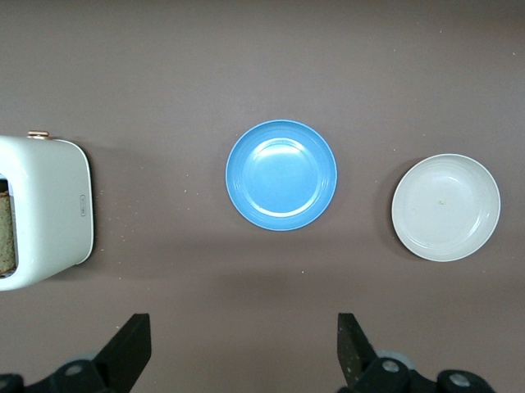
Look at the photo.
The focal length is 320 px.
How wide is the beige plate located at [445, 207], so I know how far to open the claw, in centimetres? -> About 19.9 cm, judging by the image.
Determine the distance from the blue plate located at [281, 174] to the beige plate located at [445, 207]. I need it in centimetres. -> 31.3 cm
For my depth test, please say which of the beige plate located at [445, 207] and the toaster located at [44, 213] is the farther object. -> The beige plate is deeper.
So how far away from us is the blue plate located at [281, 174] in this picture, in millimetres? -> It's about 585 mm away.
